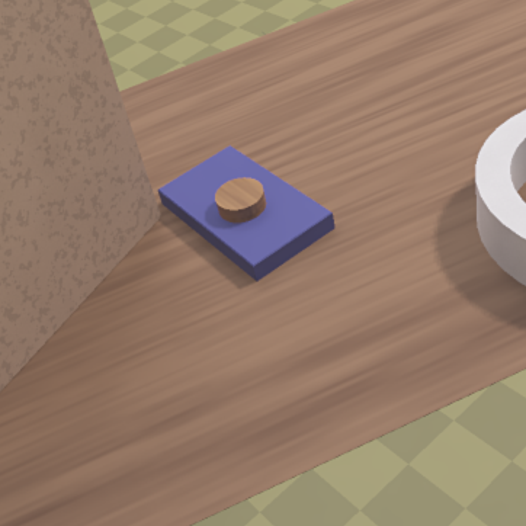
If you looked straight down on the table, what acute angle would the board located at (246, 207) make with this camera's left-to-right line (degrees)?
52
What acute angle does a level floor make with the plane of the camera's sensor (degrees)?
46
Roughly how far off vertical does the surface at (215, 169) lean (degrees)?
90
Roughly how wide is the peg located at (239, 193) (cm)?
2
